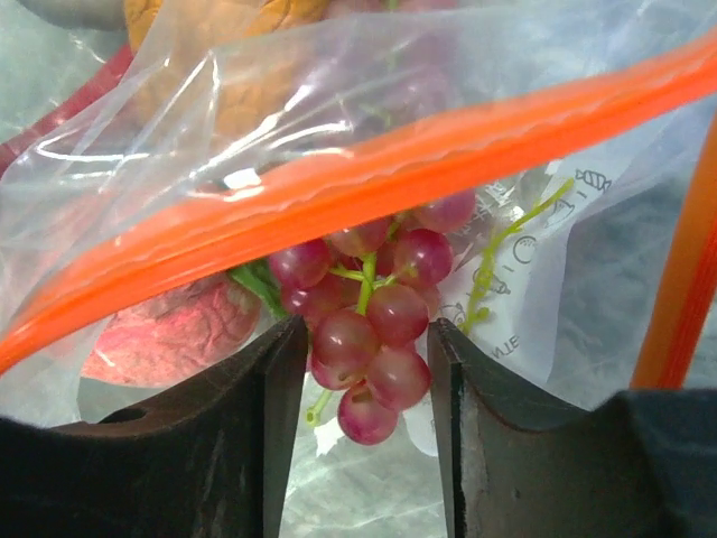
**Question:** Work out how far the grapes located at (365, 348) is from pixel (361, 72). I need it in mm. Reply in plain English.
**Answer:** The Euclidean distance from the grapes located at (365, 348) to pixel (361, 72) measures 80 millimetres.

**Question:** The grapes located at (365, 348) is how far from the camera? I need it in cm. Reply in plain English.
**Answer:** Seen from the camera, the grapes located at (365, 348) lies at a depth of 13.4 centimetres.

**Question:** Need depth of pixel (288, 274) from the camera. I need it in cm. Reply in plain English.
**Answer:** Measured from the camera, pixel (288, 274) is 13.7 centimetres away.

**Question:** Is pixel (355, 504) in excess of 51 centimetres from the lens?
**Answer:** No.

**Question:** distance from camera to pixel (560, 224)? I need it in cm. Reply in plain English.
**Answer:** The camera sees pixel (560, 224) at a depth of 14.9 centimetres.

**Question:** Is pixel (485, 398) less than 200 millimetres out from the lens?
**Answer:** Yes.

